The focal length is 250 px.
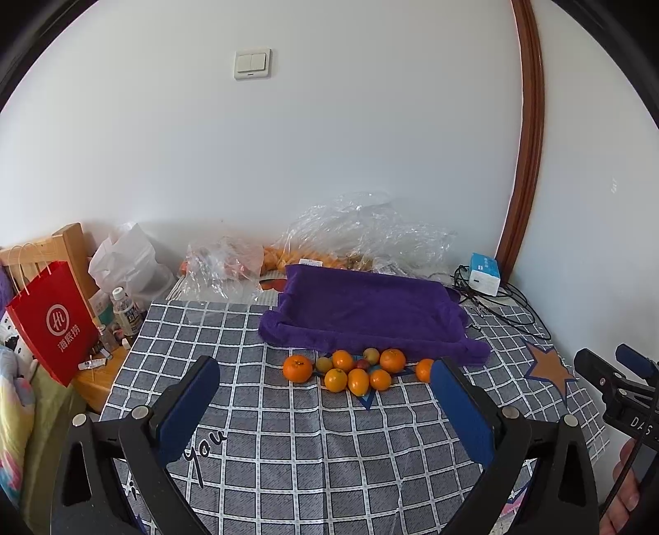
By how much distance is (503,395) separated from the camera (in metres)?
0.318

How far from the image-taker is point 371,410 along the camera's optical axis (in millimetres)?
313

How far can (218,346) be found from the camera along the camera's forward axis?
0.390 m

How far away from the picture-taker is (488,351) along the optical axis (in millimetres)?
367

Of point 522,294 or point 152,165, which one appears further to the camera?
point 522,294

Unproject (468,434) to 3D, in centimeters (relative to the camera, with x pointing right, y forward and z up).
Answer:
(5.1, 6.8, -5.3)

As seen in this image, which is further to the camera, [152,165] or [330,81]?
[152,165]

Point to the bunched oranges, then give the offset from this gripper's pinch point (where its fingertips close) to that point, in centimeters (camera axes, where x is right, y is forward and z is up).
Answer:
(350, 371), offset (3.9, 23.2, -9.2)

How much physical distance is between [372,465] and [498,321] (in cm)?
45.1

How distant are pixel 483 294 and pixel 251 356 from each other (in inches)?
23.17

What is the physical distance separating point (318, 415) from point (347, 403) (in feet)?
0.149

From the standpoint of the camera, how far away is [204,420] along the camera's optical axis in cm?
27.3

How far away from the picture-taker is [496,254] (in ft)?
2.346

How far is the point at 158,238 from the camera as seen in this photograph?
2.068 feet

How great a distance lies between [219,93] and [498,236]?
91.7 cm

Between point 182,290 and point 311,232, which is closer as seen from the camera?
point 182,290

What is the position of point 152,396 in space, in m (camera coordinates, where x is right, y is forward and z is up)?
(-0.250, 0.278, -0.160)

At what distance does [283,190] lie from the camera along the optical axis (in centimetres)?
59.6
